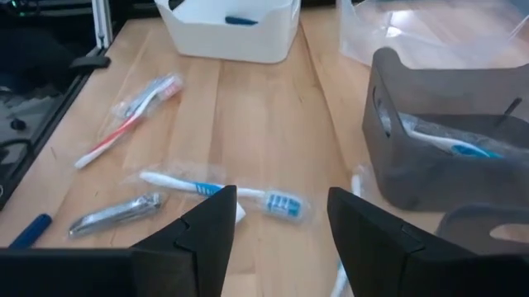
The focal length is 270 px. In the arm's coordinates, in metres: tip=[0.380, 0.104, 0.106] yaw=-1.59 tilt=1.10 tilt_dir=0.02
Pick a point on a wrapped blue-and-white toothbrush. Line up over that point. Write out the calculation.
Wrapped blue-and-white toothbrush: at (203, 188)
Where the gripper would land: (287, 283)
Offset right in the image ≈ -0.073 m
Offset up in the image ≈ 0.080 m
Image right, in the arm's axes = (cos(yaw), sin(yaw)) = (cos(-1.59), sin(-1.59)) = (-0.019, -1.000)
Image up, in the arm's axes = (-sin(yaw), cos(yaw)) = (1.000, -0.019)
Move = offset right × image right + offset up × image up = -0.073 × (-0.019, -1.000) + 0.080 × (1.000, -0.019) = (0.081, 0.071) m
Goal = tip + move = (0.380, 0.104) + (0.081, 0.071) = (0.461, 0.175) m
Length of the move = √(0.081² + 0.071²) = 0.108 m
Lined up before moving (within 0.02 m)? 0.108 ≥ 0.02, so no
